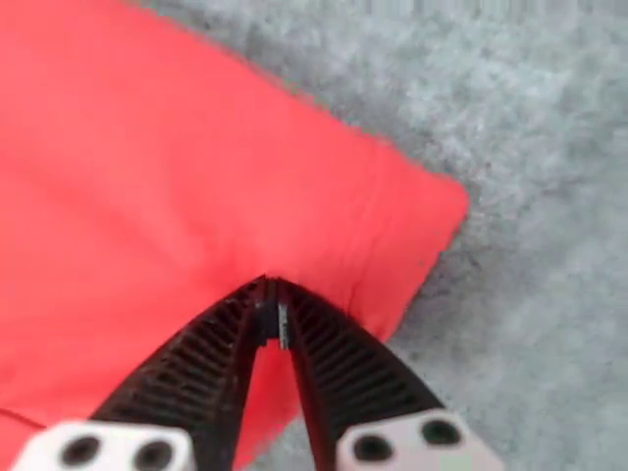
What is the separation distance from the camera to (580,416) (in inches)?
5.96

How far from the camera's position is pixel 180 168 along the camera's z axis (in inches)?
4.40

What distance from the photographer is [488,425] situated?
0.490ft

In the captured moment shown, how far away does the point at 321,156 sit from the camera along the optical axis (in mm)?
110

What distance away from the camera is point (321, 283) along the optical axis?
121mm

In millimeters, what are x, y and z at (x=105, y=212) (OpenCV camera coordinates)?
(-53, -5, 116)

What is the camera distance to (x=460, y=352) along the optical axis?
13.7cm

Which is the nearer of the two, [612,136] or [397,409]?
[397,409]

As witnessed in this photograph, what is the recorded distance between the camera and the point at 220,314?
0.361 ft

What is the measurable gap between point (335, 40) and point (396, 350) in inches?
3.51

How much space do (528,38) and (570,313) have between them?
0.080 metres

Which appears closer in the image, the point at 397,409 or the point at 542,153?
the point at 397,409

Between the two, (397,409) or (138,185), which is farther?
(138,185)

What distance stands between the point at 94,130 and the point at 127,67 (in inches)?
0.67

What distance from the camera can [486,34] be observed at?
10.1cm

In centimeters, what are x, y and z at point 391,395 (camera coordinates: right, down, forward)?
(1.6, 3.2, 8.7)

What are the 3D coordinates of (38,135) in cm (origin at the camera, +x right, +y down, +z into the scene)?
(-6.5, -2.3, 10.8)

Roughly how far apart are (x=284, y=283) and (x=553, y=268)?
0.075 meters

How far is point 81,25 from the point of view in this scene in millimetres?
100

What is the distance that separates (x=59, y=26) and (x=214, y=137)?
0.041m

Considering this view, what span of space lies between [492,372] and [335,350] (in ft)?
0.222
